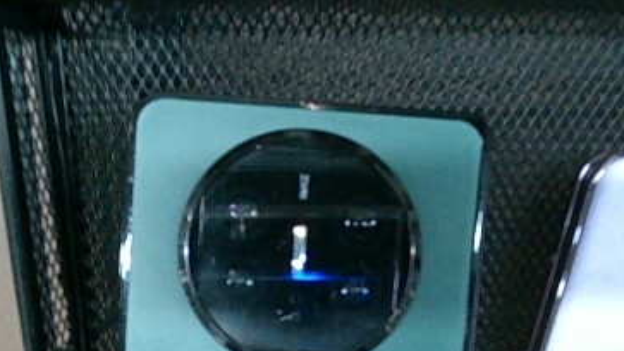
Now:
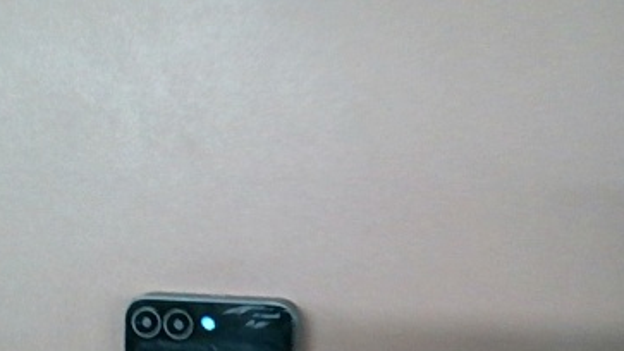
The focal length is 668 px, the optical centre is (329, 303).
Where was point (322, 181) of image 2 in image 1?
out of view
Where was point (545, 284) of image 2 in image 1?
out of view
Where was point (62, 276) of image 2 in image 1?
out of view
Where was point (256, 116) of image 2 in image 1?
out of view
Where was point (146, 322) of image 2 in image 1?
out of view
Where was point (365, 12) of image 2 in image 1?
out of view
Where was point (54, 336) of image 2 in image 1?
out of view
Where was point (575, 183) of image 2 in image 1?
out of view
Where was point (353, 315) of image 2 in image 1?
out of view
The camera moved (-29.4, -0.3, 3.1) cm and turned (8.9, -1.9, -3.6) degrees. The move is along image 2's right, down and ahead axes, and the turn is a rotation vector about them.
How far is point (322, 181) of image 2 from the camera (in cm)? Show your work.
In image 1: out of view, so can't triangulate
Depth by eye ≈ 27.7 cm
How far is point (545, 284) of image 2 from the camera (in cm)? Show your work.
In image 1: out of view, so can't triangulate
Depth by eye ≈ 27.8 cm
